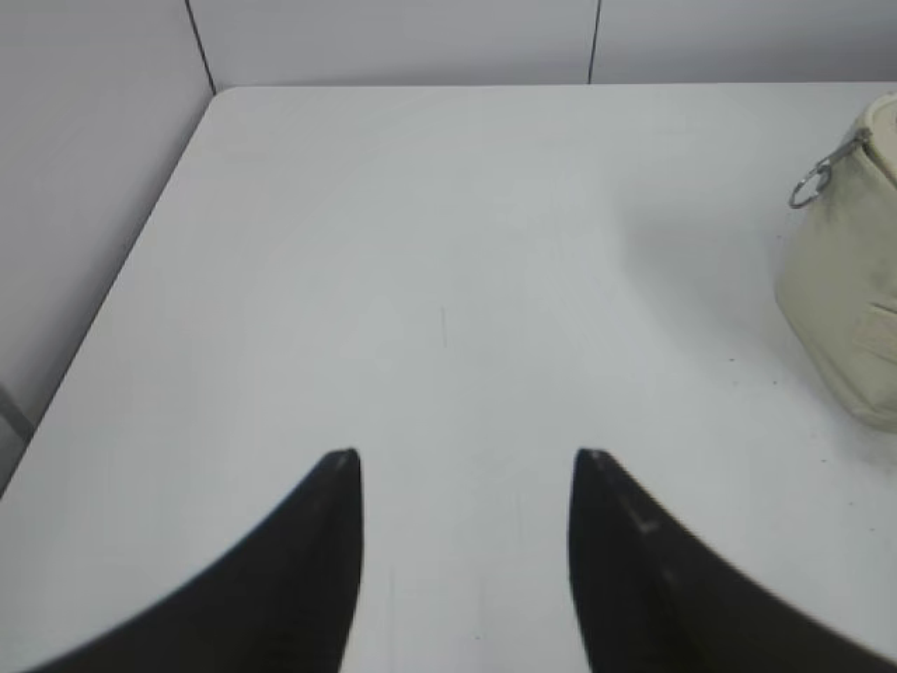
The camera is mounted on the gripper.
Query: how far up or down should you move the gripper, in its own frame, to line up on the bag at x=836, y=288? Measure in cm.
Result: down by 5.9
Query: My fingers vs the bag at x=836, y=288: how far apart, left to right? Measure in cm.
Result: right by 22.2
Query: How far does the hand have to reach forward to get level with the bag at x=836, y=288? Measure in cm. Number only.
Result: 28.4
